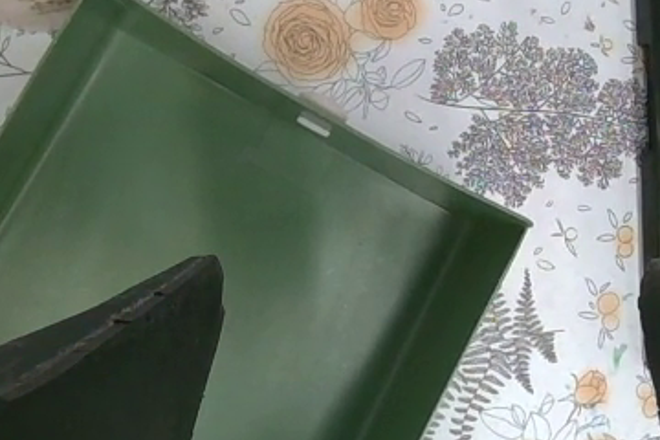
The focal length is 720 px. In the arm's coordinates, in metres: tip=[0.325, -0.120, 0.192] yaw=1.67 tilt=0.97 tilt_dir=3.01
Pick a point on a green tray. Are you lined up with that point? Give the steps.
Green tray: pixel (145, 153)
Where the gripper would land if lowered vertically: (305, 252)
Error right in the picture ≈ -0.067 m
Error up in the picture ≈ 0.042 m
Picture right, in the arm's axes = (cos(yaw), sin(yaw)) = (cos(1.67), sin(1.67)) = (-0.099, 0.995)
Picture up, in the arm's axes = (-sin(yaw), cos(yaw)) = (-0.995, -0.099)
Move = error right × picture right + error up × picture up = -0.067 × (-0.099, 0.995) + 0.042 × (-0.995, -0.099) = (-0.035, -0.071) m
Goal = tip + move = (0.325, -0.120) + (-0.035, -0.071) = (0.290, -0.191) m
Distance to move = √((-0.035)² + (-0.071)²) = 0.079 m
Lined up (within 0.02 m)? 0.079 ≥ 0.02, so no
